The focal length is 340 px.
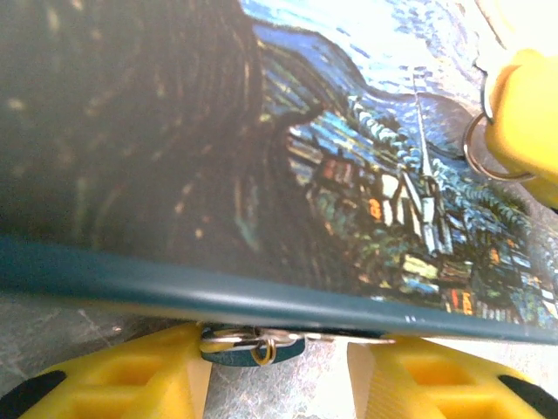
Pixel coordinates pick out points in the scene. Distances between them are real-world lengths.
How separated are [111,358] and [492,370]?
75 mm

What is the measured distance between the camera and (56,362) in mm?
80

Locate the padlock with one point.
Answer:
(253,347)

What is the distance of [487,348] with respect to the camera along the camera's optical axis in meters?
0.203

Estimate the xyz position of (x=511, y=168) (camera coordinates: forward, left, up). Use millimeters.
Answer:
(64, -44, 8)

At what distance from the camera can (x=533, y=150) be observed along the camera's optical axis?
0.186 ft

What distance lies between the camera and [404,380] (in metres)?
0.062

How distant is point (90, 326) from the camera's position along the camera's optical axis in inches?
3.40

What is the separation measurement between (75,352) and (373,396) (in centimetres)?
7.1

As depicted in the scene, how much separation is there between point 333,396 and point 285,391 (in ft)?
0.075

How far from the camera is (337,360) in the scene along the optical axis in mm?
132

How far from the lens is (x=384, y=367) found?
0.066m

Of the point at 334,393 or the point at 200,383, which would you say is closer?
the point at 200,383

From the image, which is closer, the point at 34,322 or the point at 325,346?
the point at 34,322

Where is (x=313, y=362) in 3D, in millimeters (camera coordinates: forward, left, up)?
(125, -14, -56)

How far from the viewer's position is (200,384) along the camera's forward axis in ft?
0.275

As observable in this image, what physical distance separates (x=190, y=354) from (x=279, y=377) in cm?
5.1

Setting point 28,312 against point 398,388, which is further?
point 28,312
